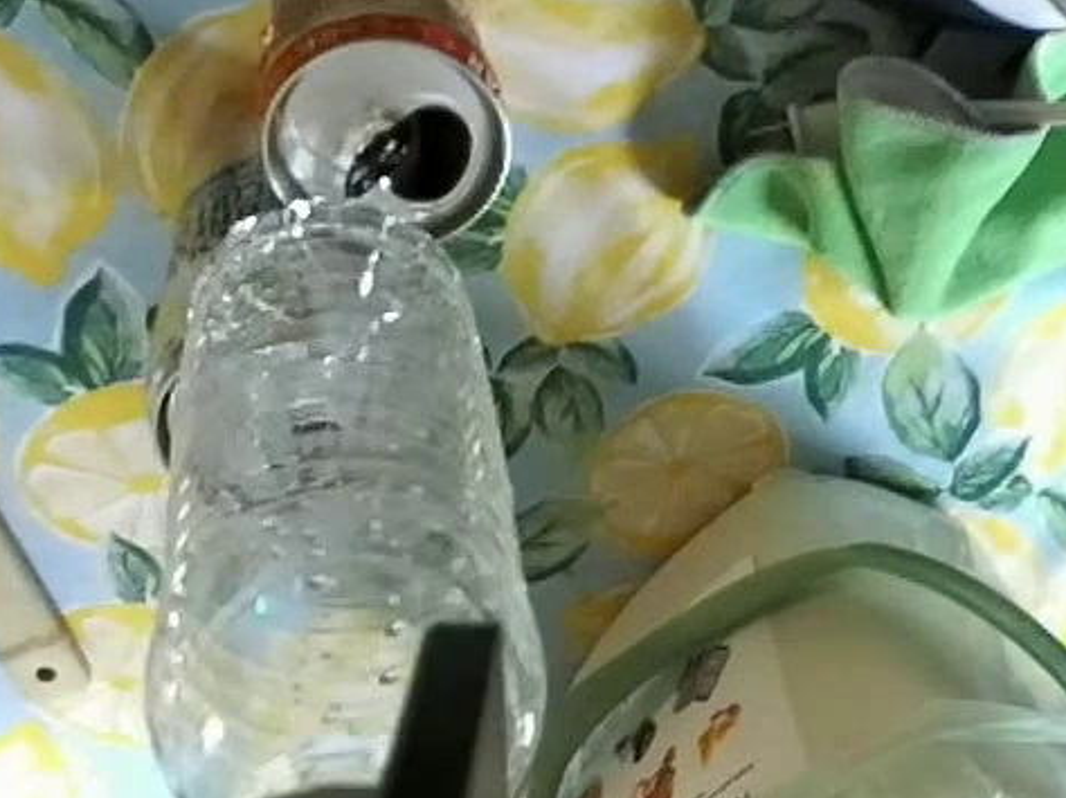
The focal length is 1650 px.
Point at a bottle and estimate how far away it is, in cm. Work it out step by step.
Position in the image: (340, 518)
Opposite edges: (160, 541), (504, 474)
Size in pixels = sqrt((504 - 160)^2 + (541 - 474)^2) = 350 px
Actual size ≈ 6.5 cm
Depth = focal length * actual size / size in pixels = 1650 * 6.5 / 350 = 30.6 cm
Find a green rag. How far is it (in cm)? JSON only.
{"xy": [952, 210], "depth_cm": 51.9}
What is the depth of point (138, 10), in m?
0.494
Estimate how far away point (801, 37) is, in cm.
53.0
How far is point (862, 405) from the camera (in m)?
0.620
